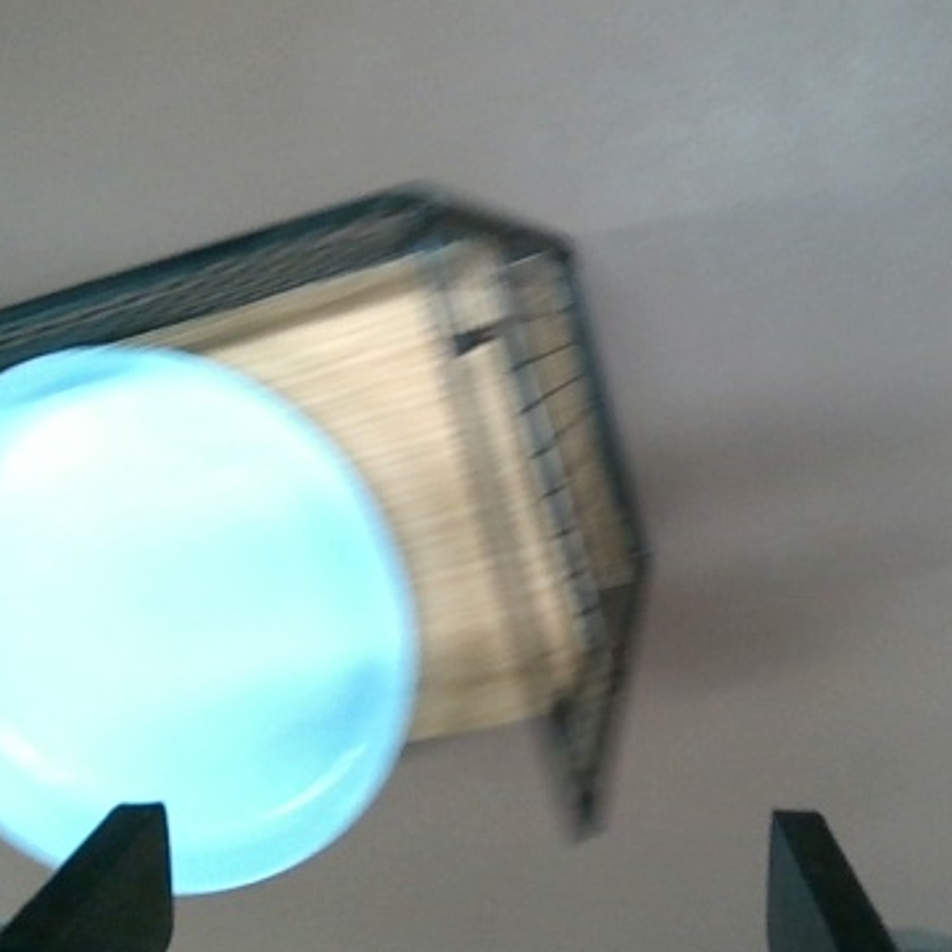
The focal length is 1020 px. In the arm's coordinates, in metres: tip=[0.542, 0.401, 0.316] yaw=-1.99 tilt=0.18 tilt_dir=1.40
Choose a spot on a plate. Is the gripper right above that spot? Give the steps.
Plate: pixel (148, 618)
Spot straight below the gripper: (635, 485)
Offset right in the image: about -0.153 m
Offset up in the image: about -0.021 m
Image right, in the arm's axes = (cos(yaw), sin(yaw)) = (cos(-1.99), sin(-1.99)) = (-0.407, -0.913)
Image up, in the arm's axes = (-sin(yaw), cos(yaw)) = (0.913, -0.407)
Move = offset right * image right + offset up * image up = -0.153 * (-0.407, -0.913) + (-0.021) * (0.913, -0.407) = (0.043, 0.148) m
Target = tip + move = (0.542, 0.401) + (0.043, 0.148) = (0.585, 0.549) m
Distance to move = sqrt(0.043^2 + 0.148^2) = 0.154 m
Lined up (within 0.02 m)? 0.154 >= 0.02, so no
